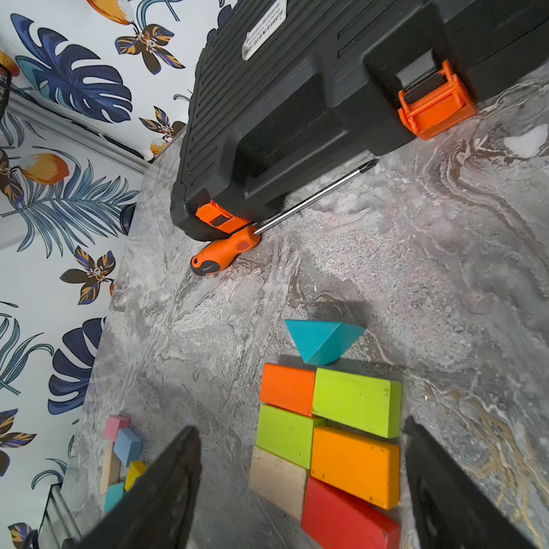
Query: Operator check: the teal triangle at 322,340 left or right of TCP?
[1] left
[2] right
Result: 2
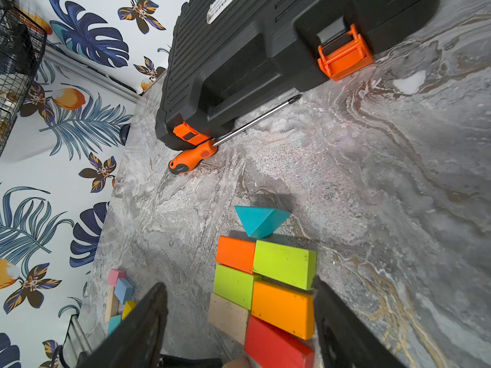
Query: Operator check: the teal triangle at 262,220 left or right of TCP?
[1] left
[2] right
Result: 2
